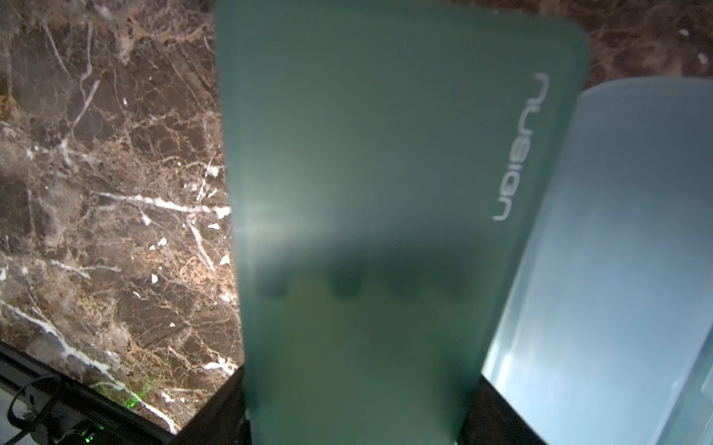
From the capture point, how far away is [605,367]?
0.124m

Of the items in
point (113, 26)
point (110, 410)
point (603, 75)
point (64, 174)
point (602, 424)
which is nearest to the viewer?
point (603, 75)

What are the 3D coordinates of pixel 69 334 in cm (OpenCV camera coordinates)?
(-26.4, 9.2, 23.2)

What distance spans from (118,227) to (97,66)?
107mm

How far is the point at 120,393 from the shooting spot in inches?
8.94

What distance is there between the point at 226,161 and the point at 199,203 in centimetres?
3.7

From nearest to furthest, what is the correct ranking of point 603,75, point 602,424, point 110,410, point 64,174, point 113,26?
point 603,75
point 602,424
point 113,26
point 64,174
point 110,410

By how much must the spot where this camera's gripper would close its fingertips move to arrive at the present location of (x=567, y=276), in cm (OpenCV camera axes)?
(10.5, -2.9, 2.7)

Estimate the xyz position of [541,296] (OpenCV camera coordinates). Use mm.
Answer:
(95, 32, 126)

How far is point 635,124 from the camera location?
0.352 ft

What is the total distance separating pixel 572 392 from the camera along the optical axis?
0.130 metres

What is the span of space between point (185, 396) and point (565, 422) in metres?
0.264

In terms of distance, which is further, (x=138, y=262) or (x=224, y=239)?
(x=138, y=262)

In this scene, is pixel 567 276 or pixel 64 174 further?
pixel 64 174

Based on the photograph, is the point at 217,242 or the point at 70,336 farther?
the point at 70,336

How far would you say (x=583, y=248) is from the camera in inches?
4.67

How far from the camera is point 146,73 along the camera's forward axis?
165 mm

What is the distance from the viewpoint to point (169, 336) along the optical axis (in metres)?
0.200

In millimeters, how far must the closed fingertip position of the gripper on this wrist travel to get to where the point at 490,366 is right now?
89

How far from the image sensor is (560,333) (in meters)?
0.127

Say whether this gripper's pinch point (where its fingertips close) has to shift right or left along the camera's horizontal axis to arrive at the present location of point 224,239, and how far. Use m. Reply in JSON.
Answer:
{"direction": "left", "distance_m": 0.089}

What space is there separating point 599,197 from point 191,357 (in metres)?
0.277

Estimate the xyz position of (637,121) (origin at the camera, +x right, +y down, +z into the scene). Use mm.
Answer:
(122, -43, 107)

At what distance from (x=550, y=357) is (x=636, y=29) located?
0.467ft

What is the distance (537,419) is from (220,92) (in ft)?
0.833

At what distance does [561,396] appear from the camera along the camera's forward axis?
0.132 m

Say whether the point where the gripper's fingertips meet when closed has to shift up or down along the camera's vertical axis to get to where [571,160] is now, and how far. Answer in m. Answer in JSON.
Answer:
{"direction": "up", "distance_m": 0.080}
